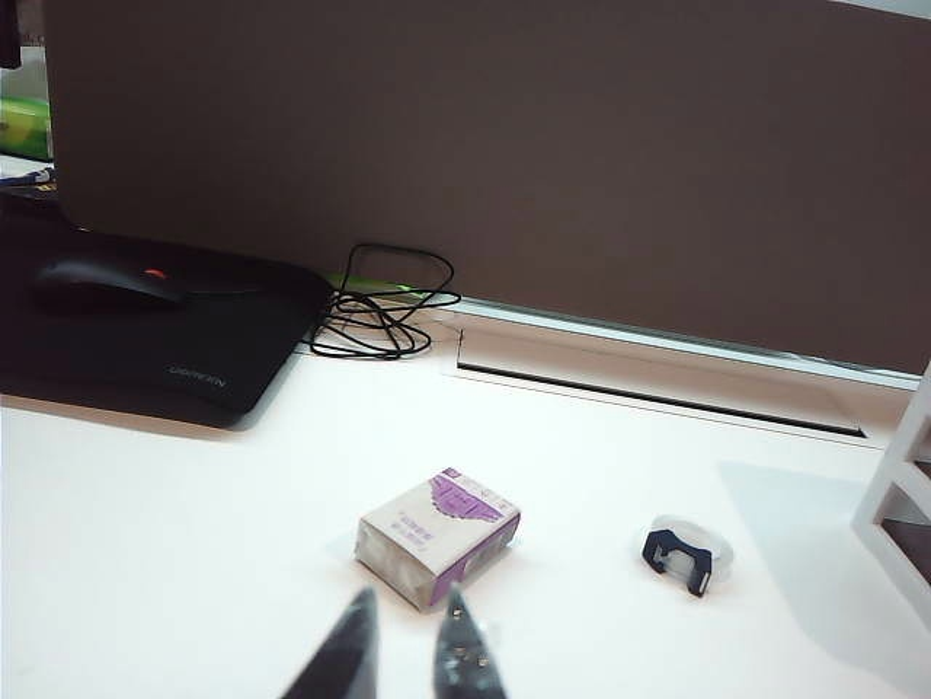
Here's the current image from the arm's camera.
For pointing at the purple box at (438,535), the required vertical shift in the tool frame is down.
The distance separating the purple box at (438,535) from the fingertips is 9.9 in.
